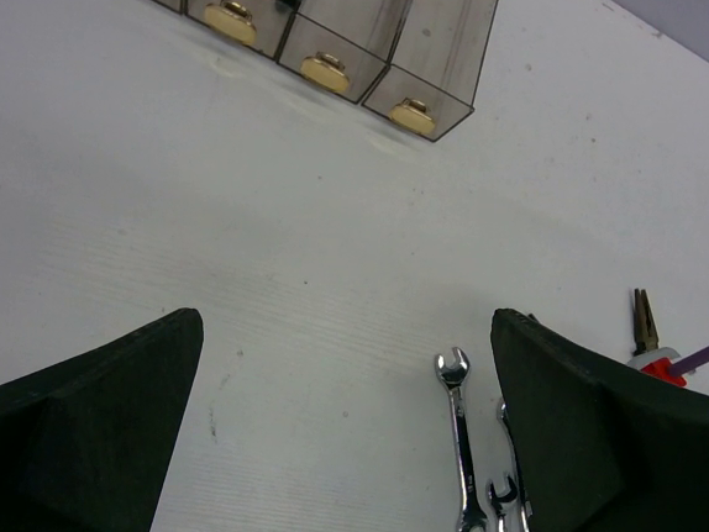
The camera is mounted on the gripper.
Question: Need the closer of the containers @ (x=372, y=11) and the spot at pixel (x=285, y=509) to the camera.
Answer: the spot at pixel (x=285, y=509)

Question: Need the closer of the spot at pixel (x=413, y=94) and the spot at pixel (x=667, y=5) to the camera.
Answer: the spot at pixel (x=413, y=94)

Question: Need the closer of the spot at pixel (x=161, y=115) and the spot at pixel (x=558, y=488) to the camera.
Answer: the spot at pixel (x=558, y=488)

Question: Need the closer of the spot at pixel (x=258, y=303) and the spot at pixel (x=615, y=106) to the camera.
Answer: the spot at pixel (x=258, y=303)

Question: How far are the containers @ (x=372, y=11) and the spot at pixel (x=667, y=5) from each other?
Answer: 39.4 cm

